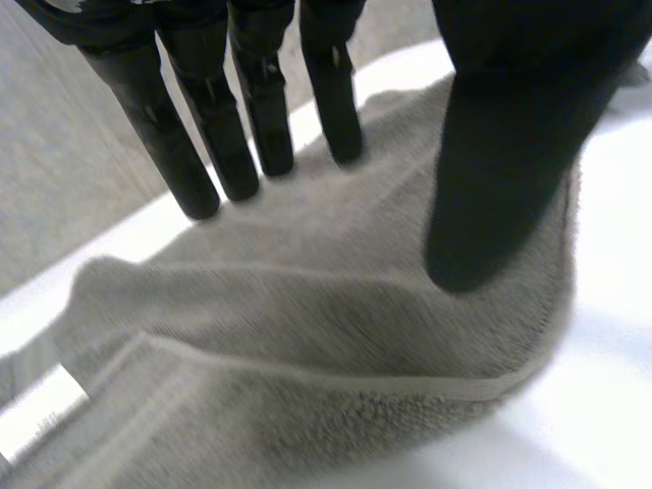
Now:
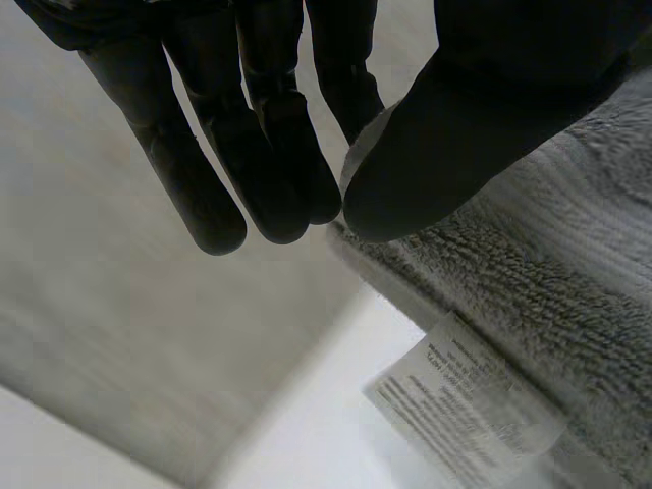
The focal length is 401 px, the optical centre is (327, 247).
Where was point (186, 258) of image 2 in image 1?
out of view
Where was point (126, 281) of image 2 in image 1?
out of view
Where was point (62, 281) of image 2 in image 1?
out of view
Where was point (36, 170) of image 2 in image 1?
out of view
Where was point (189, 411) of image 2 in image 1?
out of view
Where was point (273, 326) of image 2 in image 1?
out of view
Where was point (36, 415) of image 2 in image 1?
out of view
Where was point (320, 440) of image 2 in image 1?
out of view
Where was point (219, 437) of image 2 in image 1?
out of view
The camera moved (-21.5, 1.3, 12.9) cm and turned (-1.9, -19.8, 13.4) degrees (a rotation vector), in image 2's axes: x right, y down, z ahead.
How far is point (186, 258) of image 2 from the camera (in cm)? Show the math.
Match in image 1: out of view, so can't triangulate
Depth ≈ 57.2 cm
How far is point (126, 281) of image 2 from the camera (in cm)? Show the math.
Match in image 1: out of view, so can't triangulate
Depth ≈ 55.1 cm
